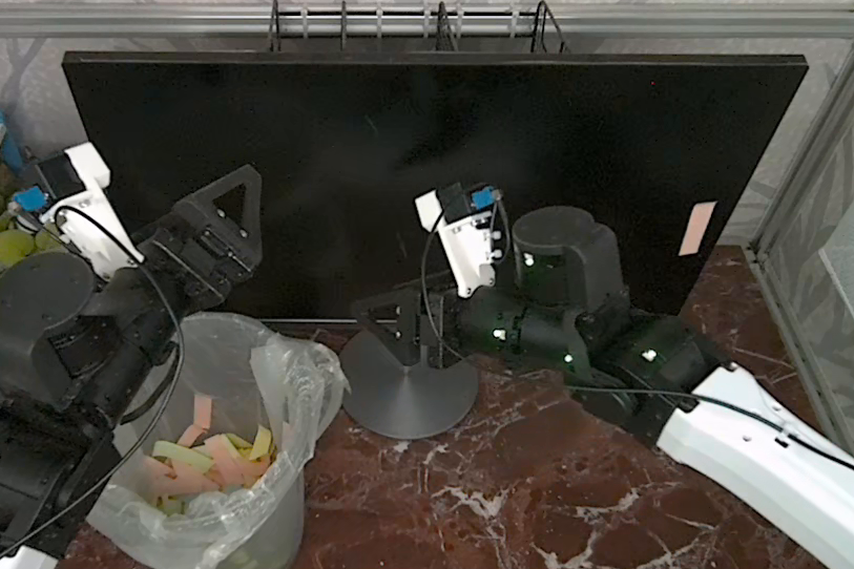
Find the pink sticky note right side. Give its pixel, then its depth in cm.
(691, 243), 79.1 cm
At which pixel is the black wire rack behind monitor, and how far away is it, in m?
(453, 25), 0.945 m
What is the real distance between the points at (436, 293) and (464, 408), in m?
0.464
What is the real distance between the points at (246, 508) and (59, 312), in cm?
29.5
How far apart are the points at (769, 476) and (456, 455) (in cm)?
54.5
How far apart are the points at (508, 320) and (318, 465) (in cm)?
46.7
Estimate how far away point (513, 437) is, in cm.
101.7
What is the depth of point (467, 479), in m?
0.976
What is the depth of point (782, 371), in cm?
108.8
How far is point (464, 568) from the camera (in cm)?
89.9
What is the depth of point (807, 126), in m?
1.115
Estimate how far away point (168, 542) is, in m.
0.649
